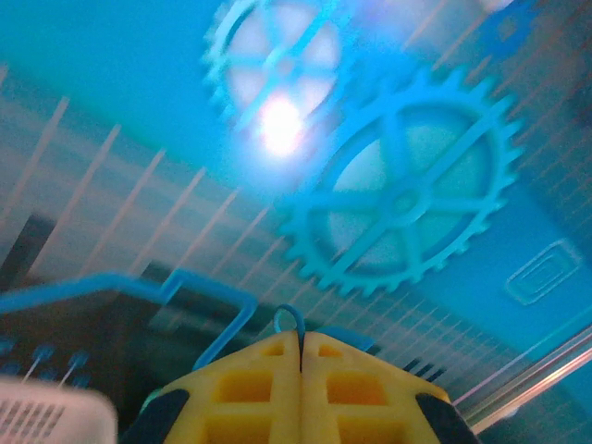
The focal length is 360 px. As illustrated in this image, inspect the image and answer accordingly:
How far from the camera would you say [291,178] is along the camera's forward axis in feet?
1.141

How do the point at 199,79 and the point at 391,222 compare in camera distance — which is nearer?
the point at 199,79

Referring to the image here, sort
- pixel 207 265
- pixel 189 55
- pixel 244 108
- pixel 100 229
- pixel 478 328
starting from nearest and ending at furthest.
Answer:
pixel 189 55 → pixel 244 108 → pixel 100 229 → pixel 207 265 → pixel 478 328

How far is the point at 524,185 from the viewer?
0.436 metres

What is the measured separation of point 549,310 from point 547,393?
0.740 feet

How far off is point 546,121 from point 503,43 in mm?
118

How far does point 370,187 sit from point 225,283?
0.191 metres

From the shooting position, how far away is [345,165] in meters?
0.355

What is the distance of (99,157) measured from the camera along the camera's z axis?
0.288 meters

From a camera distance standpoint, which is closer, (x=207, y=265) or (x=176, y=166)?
(x=176, y=166)

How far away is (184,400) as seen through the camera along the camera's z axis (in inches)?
2.39

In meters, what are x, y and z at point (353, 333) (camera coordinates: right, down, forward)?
(0.084, 0.163, 0.524)

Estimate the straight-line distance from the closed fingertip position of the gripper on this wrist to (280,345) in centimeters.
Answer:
1.3

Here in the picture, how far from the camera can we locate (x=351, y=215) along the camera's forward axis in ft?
1.294

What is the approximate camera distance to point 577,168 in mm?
443

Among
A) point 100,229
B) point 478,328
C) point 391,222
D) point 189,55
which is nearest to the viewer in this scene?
point 189,55

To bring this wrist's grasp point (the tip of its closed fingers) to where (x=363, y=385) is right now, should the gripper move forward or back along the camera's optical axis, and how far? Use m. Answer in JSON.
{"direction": "back", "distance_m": 0.022}

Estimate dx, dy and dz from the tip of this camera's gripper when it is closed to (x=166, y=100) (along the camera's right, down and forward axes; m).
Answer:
(-0.101, -0.128, 0.185)

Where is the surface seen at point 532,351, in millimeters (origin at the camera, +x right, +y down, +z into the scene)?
(473, 259, 712)

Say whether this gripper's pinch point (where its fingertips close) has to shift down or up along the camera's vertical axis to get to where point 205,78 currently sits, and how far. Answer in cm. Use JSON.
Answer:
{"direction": "up", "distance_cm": 14.5}

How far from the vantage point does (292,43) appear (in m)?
0.278

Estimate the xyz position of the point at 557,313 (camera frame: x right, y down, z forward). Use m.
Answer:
(0.475, 0.166, 0.647)

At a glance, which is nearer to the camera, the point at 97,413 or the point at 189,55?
the point at 189,55

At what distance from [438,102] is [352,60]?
10.1cm

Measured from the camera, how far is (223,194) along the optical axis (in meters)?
0.338

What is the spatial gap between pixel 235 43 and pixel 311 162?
12.3cm

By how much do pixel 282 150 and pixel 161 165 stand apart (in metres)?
0.106
